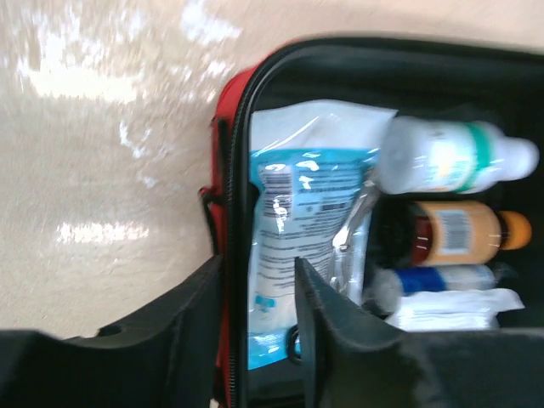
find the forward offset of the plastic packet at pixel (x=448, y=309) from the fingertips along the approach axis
1.9 cm

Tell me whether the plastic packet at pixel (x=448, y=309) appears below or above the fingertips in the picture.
below

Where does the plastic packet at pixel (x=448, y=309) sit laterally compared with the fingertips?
right 12.9 cm

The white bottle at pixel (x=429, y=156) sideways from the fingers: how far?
right 9.5 cm

